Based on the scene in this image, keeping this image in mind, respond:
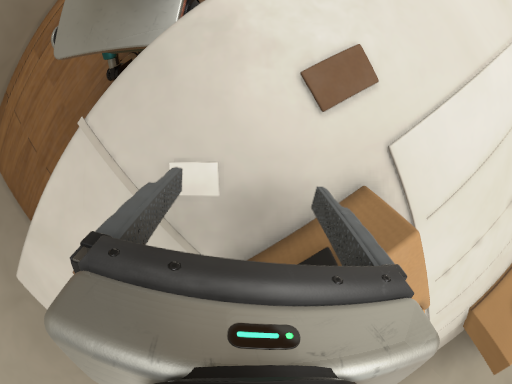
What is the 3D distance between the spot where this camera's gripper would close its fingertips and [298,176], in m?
0.116

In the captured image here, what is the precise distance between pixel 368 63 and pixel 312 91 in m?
0.094

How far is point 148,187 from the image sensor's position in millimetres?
145

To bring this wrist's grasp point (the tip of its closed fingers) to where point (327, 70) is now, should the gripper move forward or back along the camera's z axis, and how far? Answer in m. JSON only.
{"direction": "forward", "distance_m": 0.031}

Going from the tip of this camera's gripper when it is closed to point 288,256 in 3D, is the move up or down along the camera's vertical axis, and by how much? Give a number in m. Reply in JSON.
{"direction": "down", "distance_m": 0.092}

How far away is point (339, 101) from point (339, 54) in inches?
2.53

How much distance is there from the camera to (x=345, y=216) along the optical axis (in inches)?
5.95

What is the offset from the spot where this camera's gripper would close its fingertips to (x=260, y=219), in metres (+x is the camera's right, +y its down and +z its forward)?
(0.013, 0.044, 0.118)

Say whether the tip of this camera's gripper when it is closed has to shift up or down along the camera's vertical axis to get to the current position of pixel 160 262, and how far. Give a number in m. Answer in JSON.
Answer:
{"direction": "down", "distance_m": 0.028}

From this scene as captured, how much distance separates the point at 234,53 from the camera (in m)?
0.236

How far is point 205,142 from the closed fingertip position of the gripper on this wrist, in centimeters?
11.2

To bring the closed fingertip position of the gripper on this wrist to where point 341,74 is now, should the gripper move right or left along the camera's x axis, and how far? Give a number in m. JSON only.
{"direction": "right", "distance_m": 0.117}

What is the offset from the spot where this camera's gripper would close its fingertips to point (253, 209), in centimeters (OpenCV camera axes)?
(0.3, 2.9, 11.1)

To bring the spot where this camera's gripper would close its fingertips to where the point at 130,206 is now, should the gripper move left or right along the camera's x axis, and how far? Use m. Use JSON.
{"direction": "left", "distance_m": 0.068}

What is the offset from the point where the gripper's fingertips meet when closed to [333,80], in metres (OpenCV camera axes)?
(0.106, -0.139, 0.036)

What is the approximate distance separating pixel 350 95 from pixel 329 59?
55 millimetres

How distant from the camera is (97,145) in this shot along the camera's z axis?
0.269 metres

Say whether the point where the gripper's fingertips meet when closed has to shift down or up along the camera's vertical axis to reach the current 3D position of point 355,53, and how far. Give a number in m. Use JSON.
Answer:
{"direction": "up", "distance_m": 0.179}

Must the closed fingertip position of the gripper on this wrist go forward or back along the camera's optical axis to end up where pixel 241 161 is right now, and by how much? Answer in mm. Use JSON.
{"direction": "forward", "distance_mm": 83}

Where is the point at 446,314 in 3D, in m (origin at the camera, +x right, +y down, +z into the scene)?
(0.722, 0.464, 0.516)
